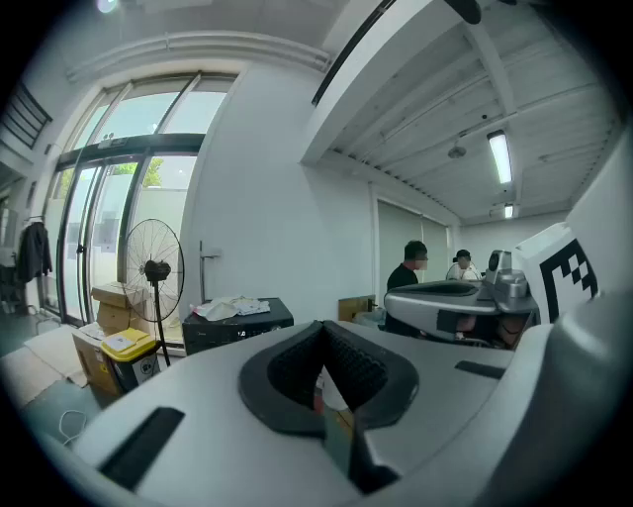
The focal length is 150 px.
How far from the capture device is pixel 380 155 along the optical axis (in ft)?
5.959

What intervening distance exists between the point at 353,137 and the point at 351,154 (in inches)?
13.31

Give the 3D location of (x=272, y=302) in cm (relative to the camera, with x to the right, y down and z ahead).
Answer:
(-34.4, 37.9, 105.8)

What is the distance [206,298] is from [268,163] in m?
1.496

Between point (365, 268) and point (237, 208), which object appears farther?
point (365, 268)

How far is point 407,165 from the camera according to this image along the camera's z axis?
76.55 inches

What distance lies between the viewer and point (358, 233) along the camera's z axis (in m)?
1.996

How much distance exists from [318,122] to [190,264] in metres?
1.771

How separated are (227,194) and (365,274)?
6.320 ft

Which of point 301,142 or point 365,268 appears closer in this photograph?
point 301,142

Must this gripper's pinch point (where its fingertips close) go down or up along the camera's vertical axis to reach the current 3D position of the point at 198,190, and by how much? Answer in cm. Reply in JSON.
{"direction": "up", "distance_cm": 63.2}

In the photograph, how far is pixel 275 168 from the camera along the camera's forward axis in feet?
4.855

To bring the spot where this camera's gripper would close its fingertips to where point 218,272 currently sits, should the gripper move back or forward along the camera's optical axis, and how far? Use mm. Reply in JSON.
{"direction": "forward", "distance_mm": 1108}

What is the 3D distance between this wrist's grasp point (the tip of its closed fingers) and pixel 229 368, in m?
0.077

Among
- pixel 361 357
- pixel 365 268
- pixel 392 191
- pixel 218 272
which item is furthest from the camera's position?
pixel 392 191

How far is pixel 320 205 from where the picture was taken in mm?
1729

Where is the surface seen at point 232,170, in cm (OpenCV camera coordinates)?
(-86.0, -81.6, 127.6)

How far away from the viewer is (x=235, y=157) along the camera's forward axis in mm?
1284

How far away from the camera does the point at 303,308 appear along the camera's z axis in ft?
5.211

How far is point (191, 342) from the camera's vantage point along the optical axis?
540 mm

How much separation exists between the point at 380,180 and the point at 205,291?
8.804ft

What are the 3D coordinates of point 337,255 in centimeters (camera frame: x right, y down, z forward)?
(23.6, 5.0, 182.2)

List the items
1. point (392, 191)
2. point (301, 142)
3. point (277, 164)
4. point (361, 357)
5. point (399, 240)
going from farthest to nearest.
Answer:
point (399, 240) > point (392, 191) > point (301, 142) > point (277, 164) > point (361, 357)

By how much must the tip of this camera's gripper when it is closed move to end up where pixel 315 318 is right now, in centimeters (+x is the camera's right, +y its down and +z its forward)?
(-4.9, 72.0, 154.0)

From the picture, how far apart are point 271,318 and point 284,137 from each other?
1915 mm

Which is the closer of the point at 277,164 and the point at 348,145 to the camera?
the point at 277,164

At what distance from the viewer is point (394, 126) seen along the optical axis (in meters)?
1.296
